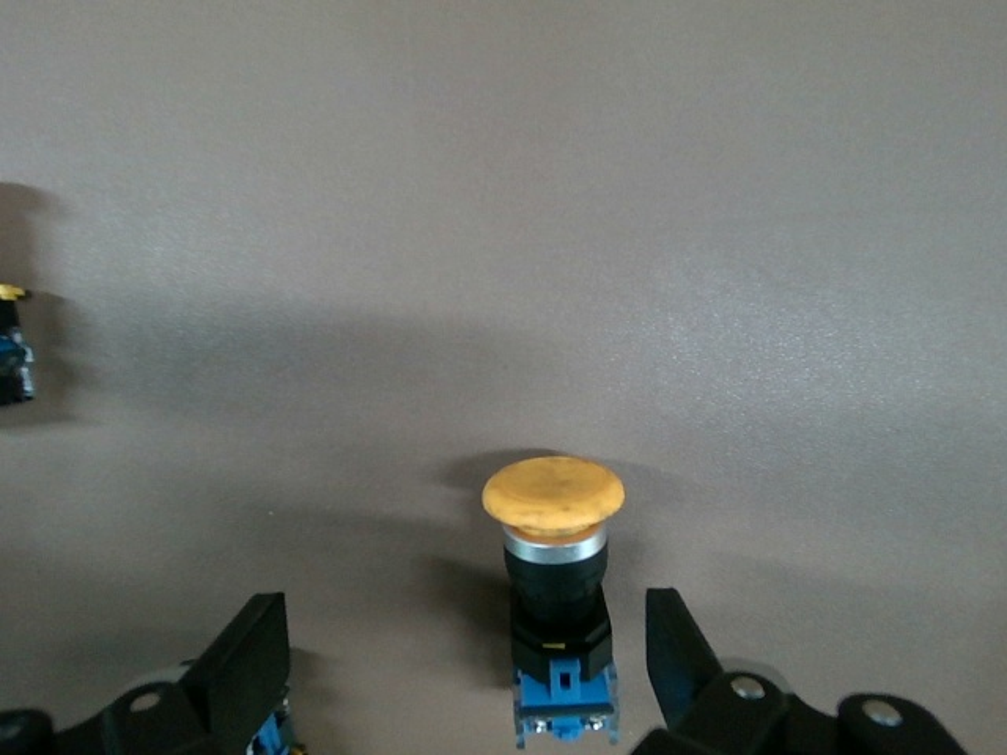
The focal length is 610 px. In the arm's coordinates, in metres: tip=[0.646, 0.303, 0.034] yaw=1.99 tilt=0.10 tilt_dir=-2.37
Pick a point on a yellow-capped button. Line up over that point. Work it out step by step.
Yellow-capped button: pixel (546, 496)
Going straight down, the gripper lands at: (477, 559)
Error right in the image ≈ 0.021 m
Error up in the image ≈ 0.028 m
Image right, in the arm's axes = (cos(yaw), sin(yaw)) = (cos(1.99), sin(1.99)) = (-0.407, 0.913)
Image up, in the arm's axes = (-sin(yaw), cos(yaw)) = (-0.913, -0.407)
Move = error right · image right + error up · image up = 0.021 · (-0.407, 0.913) + 0.028 · (-0.913, -0.407) = (-0.034, 0.008) m
New position = tip + move = (0.646, 0.303) + (-0.034, 0.008) = (0.612, 0.311) m
Distance to move = √((-0.034)² + 0.008²) = 0.035 m
Lined up before the move (within 0.02 m)? 0.035 ≥ 0.02, so no
